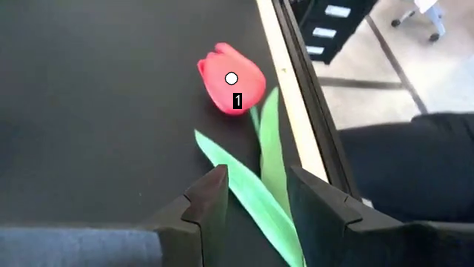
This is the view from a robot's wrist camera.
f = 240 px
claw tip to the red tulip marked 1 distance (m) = 0.07
